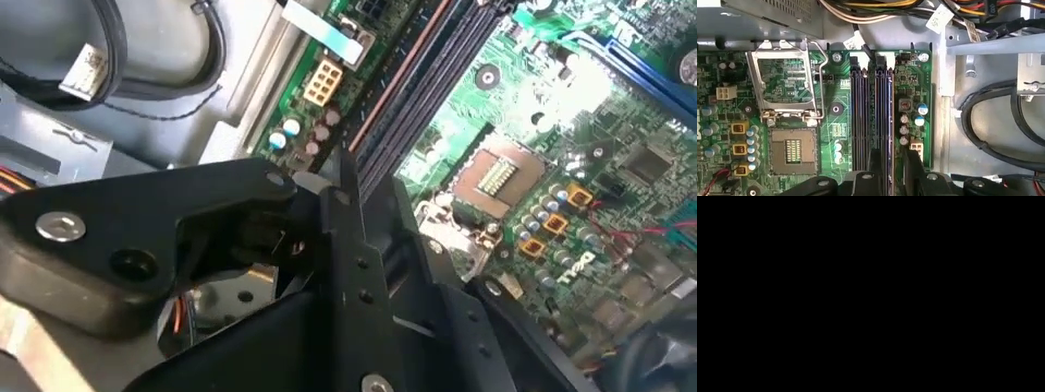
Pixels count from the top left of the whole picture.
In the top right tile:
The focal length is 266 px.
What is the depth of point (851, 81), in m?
0.215
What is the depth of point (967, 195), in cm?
10.2
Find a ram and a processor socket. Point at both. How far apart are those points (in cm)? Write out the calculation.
Ram: at (890, 144), depth ≈ 21.1 cm
Processor socket: at (791, 150), depth ≈ 22.6 cm
Difference across the image ≈ 8.4 cm
Depth difference = 22.6 - 21.1 = 1.5 cm
Straight-line distance = √(difference across the image² + depth difference²) = √(8.4² + 1.5²) = 8.5 cm
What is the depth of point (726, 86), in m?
0.213
